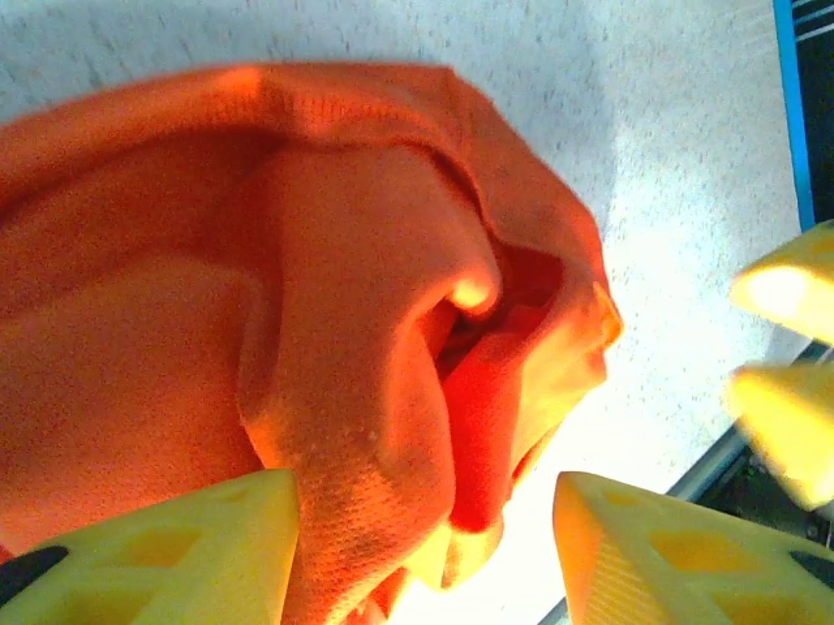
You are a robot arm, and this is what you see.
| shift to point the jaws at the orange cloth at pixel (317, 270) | 1.1 inches to the left, 0.9 inches up |
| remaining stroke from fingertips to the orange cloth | 2.1 inches |
